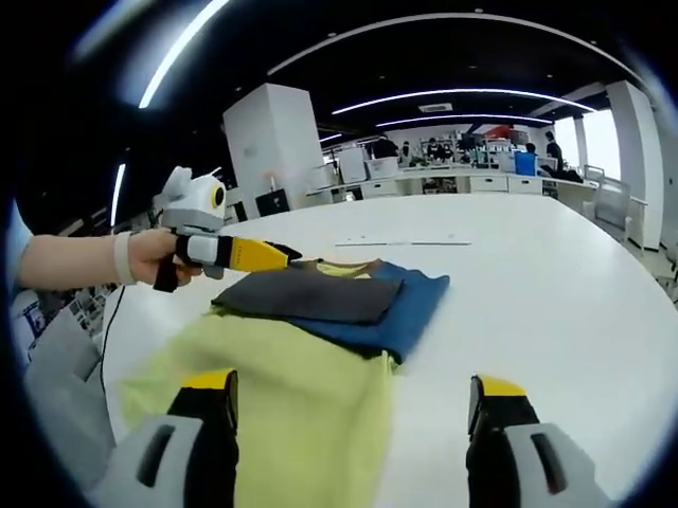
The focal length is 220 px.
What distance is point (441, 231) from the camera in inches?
18.36

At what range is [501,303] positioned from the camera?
216 millimetres

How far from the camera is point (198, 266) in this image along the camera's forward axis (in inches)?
7.88

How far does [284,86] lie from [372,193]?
221.0 cm

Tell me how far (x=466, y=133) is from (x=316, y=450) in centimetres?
648.0

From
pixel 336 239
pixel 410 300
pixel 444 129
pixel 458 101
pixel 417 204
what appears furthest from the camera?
pixel 444 129

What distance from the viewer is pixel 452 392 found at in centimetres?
14.2

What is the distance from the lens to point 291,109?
2515 mm

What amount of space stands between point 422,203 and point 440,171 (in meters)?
2.088

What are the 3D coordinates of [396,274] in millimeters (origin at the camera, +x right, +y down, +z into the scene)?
(67, 6, 322)

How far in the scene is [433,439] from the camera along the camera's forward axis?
11.1 cm

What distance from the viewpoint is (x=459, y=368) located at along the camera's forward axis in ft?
0.527

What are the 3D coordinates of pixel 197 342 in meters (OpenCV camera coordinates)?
(-0.223, 0.104, 0.256)

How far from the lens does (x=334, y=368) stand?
19.0cm

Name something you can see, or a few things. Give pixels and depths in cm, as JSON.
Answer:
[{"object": "white pillar", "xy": [270, 138], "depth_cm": 239.9}, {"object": "garment", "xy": [318, 318], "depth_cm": 26.0}]

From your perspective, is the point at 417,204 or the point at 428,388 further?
the point at 417,204

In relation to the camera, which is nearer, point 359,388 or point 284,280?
point 359,388

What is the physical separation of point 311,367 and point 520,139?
5736 millimetres
